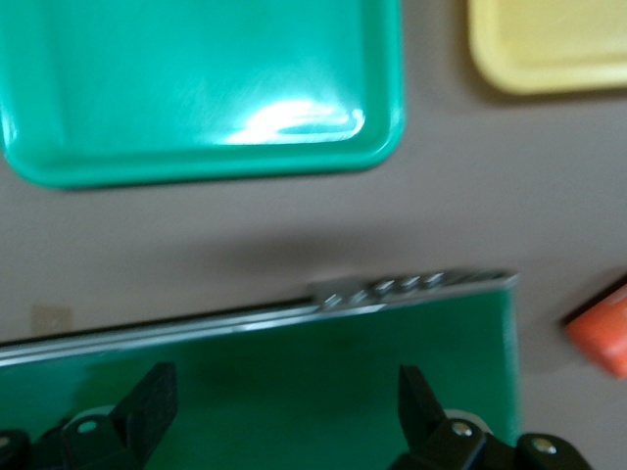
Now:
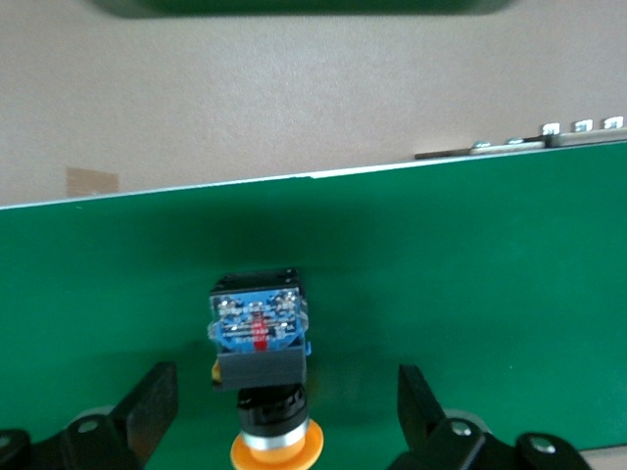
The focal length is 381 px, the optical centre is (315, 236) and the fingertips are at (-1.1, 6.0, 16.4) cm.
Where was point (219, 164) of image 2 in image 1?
[157, 298]
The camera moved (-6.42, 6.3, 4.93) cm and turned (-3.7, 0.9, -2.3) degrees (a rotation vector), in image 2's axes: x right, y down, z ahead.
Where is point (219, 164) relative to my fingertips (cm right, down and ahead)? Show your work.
Match in image 1: (157, 298)
Lens distortion: small
Without the rotation = (157, 298) rotated by (3.7, -0.9, 2.3) degrees = (149, 267)
Parallax in y = 267 - 164 = 103 px
Pixels from centre = 267 - 236 = 31 px
Depth = (focal length * move down - pixels from centre * move ahead) / parallax = (381 * 6.3 - 31 * 4.93) / 103 = (2400.3 - 152.83) / 103 = 2247.47 / 103 = 21.8 cm
Right of the camera = (x - centre x) * depth / focal length = (219 - 315) * 21.8 / 381 = -5.5 cm
Down from the camera = (y - centre y) * depth / focal length = (164 - 236) * 21.8 / 381 = -4.1 cm
From the fingertips = (right, down, depth) - fingertips = (-5.5, -4.1, 21.8) - (-1.1, 6.0, 16.4) = (-4.4, -10.1, 5.4) cm
Would the fingertips close on that exact spot? no
